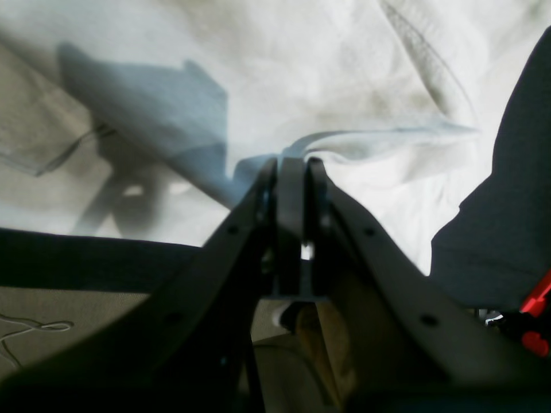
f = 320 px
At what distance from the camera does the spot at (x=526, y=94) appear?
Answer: ~0.154 m.
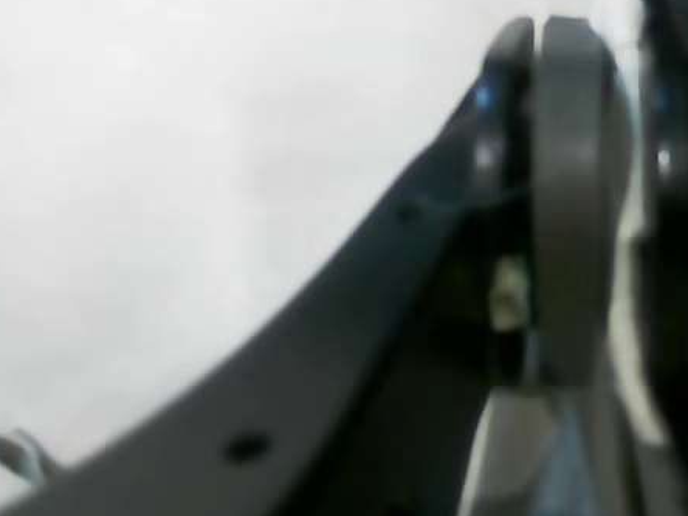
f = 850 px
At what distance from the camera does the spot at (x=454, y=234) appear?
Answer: ~0.082 m.
